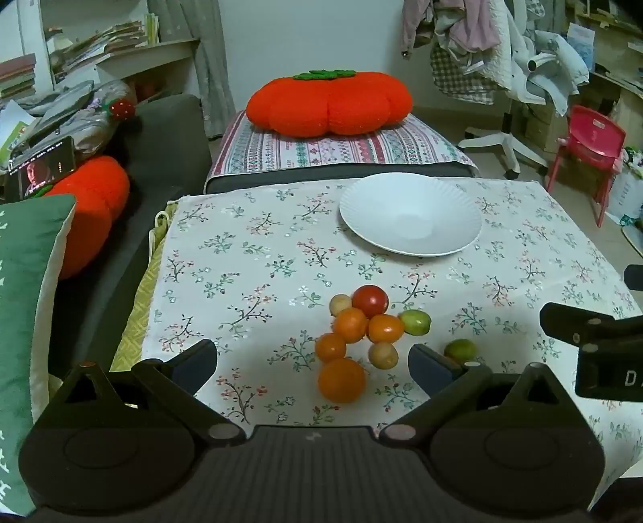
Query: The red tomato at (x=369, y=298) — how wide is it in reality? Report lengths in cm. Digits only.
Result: 3.8
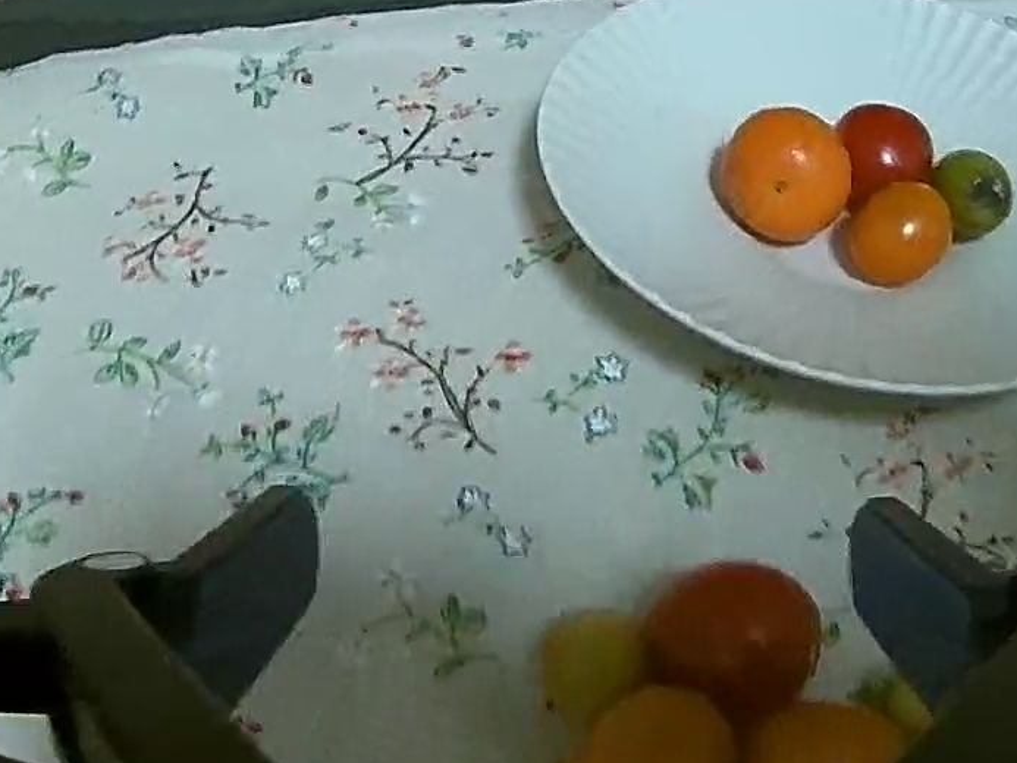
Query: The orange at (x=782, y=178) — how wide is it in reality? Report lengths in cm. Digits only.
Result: 4.3
